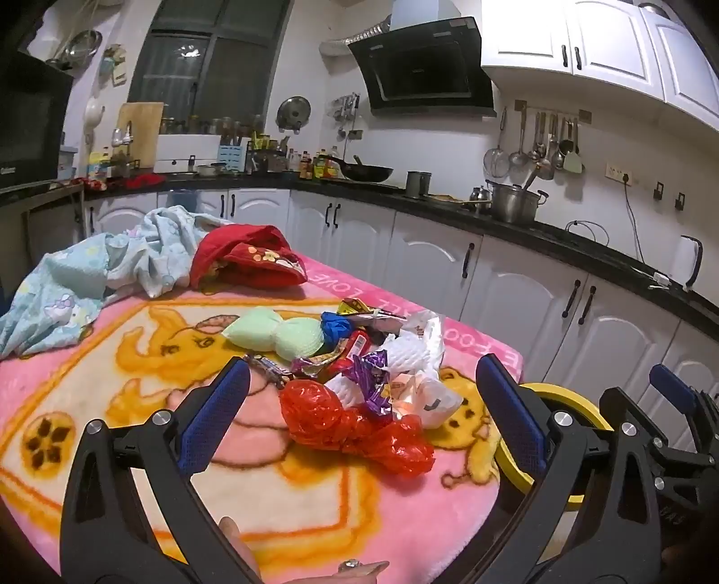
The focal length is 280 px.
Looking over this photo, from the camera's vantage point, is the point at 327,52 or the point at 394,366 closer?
the point at 394,366

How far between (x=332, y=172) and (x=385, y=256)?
39.50 inches

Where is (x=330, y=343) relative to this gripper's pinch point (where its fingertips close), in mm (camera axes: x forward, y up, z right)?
(215, -39, -37)

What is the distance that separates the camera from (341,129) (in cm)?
199.6

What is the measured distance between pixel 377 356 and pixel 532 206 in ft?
3.67

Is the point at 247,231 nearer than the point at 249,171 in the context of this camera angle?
Yes

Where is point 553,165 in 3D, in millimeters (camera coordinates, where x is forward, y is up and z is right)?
(1017, 587, 952)

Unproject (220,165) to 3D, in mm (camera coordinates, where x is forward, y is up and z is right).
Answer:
(1562, 804, -932)

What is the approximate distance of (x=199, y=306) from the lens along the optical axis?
417mm

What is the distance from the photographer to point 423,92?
4.363 feet

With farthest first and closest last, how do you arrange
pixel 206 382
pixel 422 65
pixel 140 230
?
pixel 422 65
pixel 140 230
pixel 206 382

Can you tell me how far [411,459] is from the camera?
18.1 cm

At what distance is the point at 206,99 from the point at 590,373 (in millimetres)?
2660

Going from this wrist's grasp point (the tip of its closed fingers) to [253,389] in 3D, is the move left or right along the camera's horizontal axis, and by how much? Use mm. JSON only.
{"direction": "left", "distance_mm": 118}

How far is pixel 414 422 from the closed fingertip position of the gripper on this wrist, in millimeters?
118

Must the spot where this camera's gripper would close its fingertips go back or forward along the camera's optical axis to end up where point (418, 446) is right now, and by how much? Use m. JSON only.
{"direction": "forward", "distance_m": 0.060}

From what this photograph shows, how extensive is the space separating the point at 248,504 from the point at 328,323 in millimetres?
243

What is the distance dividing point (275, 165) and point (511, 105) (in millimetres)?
1668

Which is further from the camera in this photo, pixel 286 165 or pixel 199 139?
pixel 286 165

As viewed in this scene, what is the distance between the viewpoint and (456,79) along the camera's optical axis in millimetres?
1116

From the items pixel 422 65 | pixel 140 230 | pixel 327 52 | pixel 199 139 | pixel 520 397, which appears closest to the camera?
pixel 520 397

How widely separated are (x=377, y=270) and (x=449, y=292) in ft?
1.19

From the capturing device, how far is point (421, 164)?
156.5cm

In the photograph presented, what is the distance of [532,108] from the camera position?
100.9 centimetres

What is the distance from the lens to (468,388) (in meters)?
0.33

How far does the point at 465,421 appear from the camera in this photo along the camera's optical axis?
27.4 cm

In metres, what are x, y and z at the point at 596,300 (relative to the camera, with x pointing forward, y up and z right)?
(0.607, -0.046, 0.718)
